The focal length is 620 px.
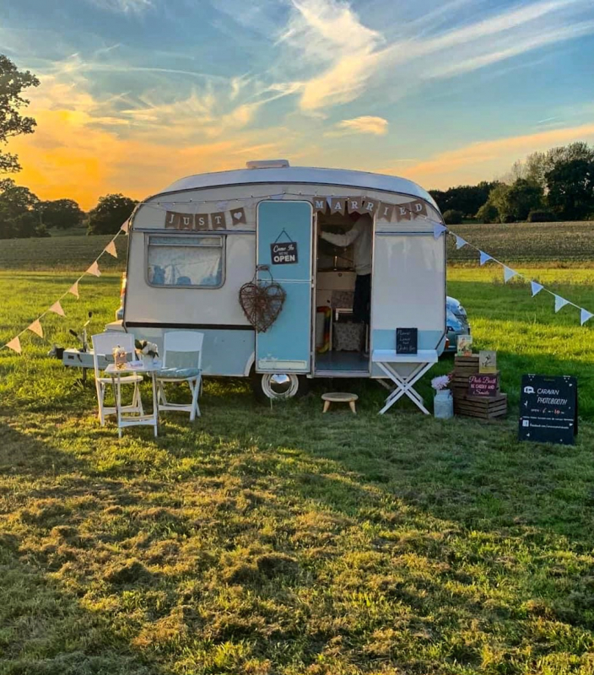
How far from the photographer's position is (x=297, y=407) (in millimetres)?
7020

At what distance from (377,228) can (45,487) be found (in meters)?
4.33

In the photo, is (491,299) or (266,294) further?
(491,299)

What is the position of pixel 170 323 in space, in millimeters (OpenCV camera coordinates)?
(-1482, -162, 7242)

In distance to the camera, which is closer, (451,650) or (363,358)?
(451,650)

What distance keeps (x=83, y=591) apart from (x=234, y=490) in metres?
1.52

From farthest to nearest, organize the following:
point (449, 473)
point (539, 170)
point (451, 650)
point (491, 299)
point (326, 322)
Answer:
point (539, 170)
point (491, 299)
point (326, 322)
point (449, 473)
point (451, 650)

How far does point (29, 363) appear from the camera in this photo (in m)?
9.02

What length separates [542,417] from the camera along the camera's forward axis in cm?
583

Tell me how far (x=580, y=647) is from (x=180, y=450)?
367cm

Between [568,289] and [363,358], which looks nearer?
[363,358]

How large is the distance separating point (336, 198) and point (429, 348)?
6.54ft

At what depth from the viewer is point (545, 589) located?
330cm

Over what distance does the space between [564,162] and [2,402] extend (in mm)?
54456

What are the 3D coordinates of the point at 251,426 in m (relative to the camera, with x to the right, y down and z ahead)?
(-0.47, 0.91, 6.37)

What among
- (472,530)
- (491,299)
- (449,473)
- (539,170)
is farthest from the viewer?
(539,170)

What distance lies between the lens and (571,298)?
603 inches

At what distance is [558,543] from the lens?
3.82m

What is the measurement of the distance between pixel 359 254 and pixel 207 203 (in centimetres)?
270

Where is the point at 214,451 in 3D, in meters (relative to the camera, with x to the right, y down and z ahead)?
(-0.74, 1.03, 5.59)

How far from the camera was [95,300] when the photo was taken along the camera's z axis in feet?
53.2

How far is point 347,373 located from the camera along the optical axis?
7156mm

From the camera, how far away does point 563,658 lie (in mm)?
2756
